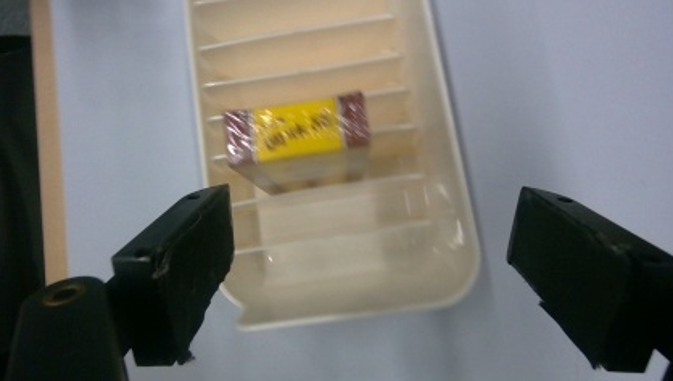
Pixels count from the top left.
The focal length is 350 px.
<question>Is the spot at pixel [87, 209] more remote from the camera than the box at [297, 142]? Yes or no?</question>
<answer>Yes.</answer>
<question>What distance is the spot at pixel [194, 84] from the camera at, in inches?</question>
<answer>8.7</answer>
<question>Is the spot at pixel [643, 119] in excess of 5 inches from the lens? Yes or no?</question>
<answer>Yes.</answer>
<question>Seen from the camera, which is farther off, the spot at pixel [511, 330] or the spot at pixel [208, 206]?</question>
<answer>spot at pixel [511, 330]</answer>
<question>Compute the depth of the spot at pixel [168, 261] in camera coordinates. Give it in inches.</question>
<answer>2.6</answer>
